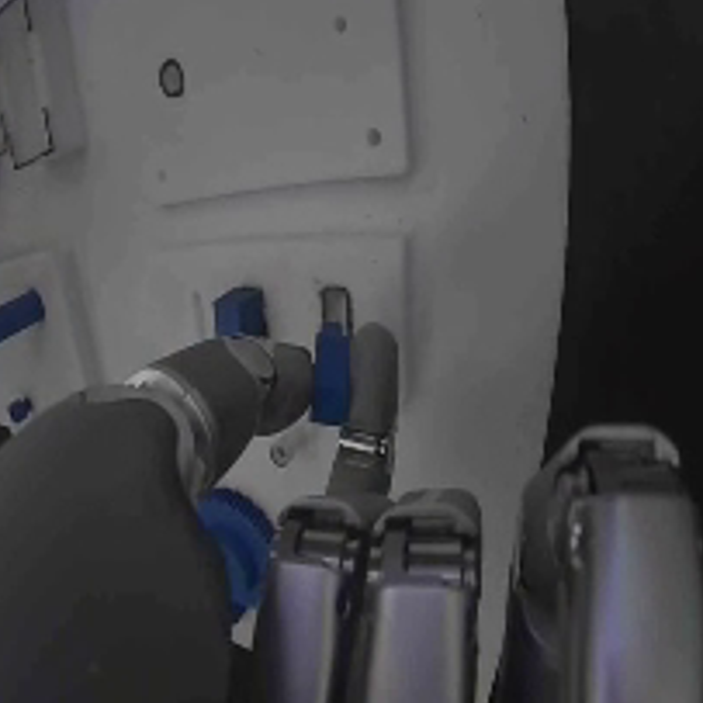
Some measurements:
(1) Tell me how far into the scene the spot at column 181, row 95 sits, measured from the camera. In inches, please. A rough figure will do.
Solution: approximately 7 inches
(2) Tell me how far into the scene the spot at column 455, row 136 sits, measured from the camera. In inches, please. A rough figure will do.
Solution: approximately 6 inches
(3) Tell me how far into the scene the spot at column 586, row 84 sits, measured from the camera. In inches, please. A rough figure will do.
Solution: approximately 5 inches
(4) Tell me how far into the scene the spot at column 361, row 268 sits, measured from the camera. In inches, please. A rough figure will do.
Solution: approximately 6 inches
